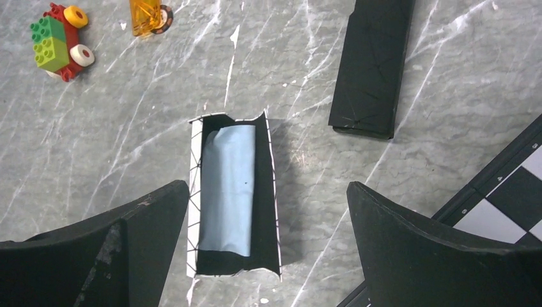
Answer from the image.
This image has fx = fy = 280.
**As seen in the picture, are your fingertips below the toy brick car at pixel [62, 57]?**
yes

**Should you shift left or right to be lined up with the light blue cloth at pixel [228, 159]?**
left

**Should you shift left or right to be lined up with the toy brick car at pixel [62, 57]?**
left

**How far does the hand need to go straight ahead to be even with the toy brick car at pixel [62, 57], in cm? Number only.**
24.5

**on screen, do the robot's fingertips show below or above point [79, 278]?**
above

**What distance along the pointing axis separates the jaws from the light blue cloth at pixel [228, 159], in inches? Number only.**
4.3

